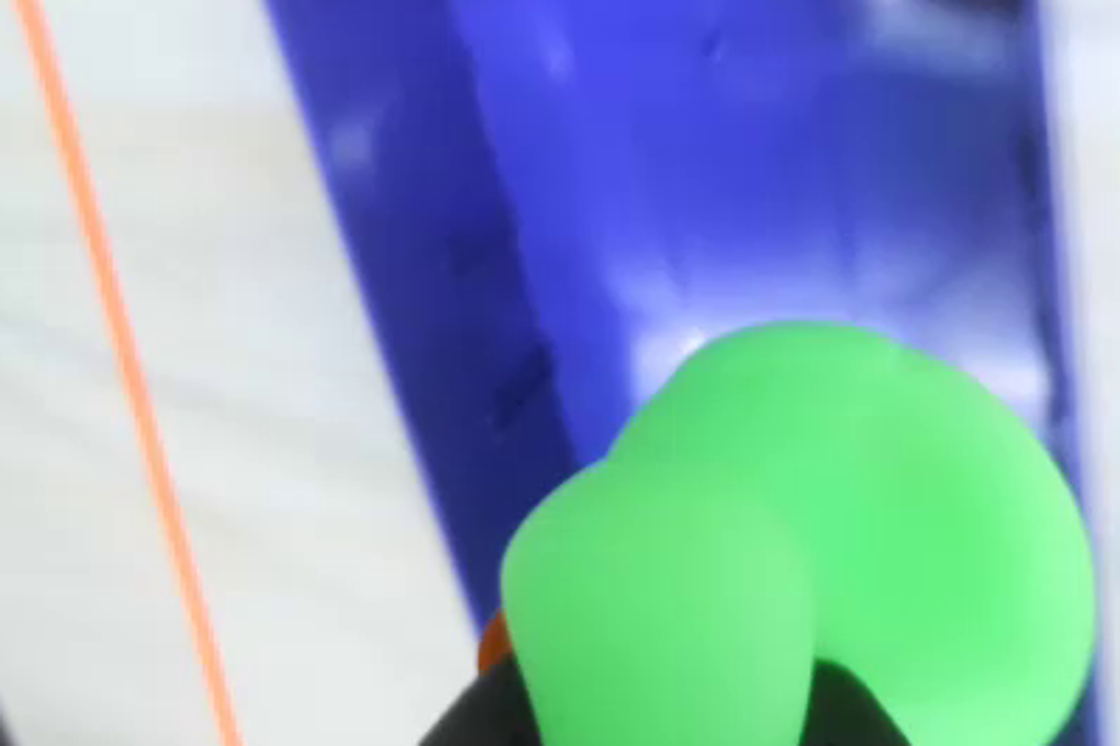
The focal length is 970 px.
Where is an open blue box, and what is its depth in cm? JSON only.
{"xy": [623, 46], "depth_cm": 19.0}
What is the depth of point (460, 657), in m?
0.273
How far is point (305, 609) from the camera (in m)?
0.289
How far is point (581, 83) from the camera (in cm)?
19.6
